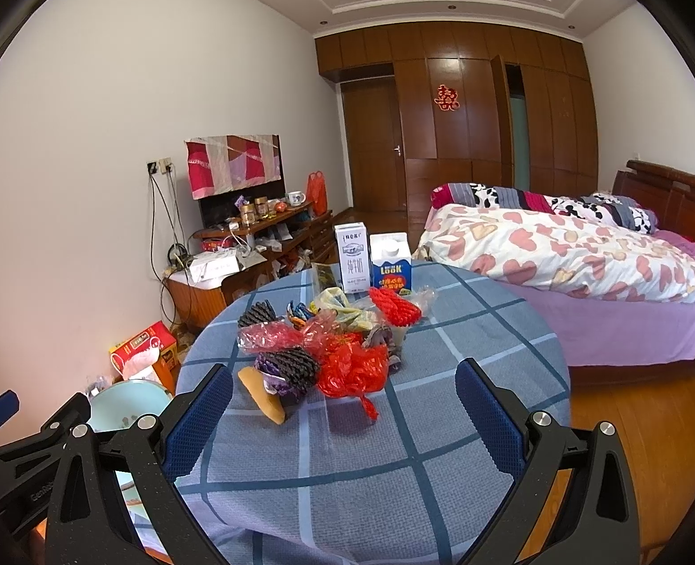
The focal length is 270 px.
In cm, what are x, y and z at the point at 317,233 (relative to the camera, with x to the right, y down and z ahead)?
(-24.0, -39.1, 217.9)

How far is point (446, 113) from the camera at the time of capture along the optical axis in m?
2.686

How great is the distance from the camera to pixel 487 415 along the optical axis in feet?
0.245

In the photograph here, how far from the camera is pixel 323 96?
309.5 cm

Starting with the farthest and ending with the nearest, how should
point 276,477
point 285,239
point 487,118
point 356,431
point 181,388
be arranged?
1. point 487,118
2. point 285,239
3. point 181,388
4. point 356,431
5. point 276,477

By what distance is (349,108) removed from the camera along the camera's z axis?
11.670ft

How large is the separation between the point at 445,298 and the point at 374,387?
28.5 cm

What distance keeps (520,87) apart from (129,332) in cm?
466.2

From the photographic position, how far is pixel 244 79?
1.725m

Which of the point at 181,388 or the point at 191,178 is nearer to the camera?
the point at 181,388

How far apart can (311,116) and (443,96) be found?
162.0cm

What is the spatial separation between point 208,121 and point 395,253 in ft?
5.916

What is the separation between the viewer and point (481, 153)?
2.760 m

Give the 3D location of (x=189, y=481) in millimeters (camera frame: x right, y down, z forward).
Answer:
(-163, 206, 194)

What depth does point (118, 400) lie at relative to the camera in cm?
31.6

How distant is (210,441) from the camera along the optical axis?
0.773ft

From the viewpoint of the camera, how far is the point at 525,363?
0.960 feet

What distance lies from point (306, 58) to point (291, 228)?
2.504m

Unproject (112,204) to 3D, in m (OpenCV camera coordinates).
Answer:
(-1.181, -0.402, 0.968)

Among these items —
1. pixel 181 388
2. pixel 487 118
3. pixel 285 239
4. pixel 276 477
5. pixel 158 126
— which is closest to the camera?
pixel 276 477

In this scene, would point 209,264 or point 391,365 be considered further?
point 209,264

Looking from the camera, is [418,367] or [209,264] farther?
[209,264]

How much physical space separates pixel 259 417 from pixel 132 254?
1.369 meters
